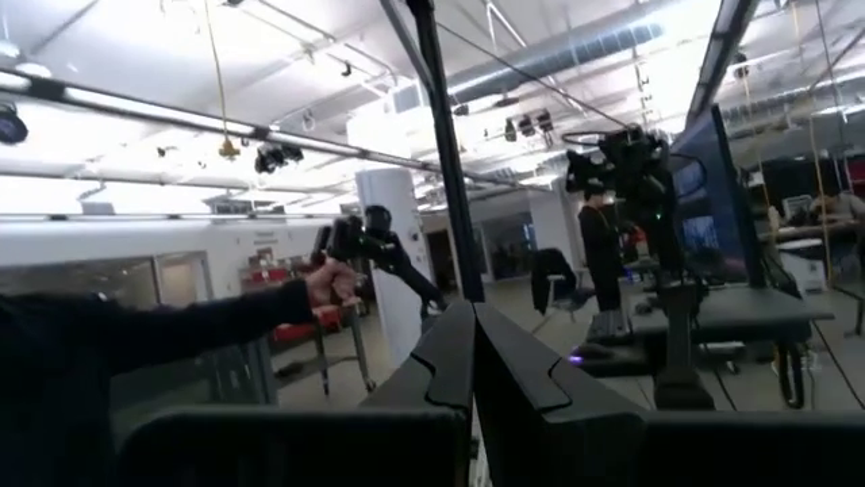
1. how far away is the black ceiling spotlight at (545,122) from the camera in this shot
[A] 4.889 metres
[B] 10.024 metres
[A]
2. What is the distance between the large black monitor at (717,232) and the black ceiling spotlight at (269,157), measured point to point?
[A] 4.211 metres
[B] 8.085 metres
[A]
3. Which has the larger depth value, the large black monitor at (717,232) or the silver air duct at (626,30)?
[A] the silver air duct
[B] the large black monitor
[A]
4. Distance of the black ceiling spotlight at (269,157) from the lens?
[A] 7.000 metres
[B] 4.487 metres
[B]
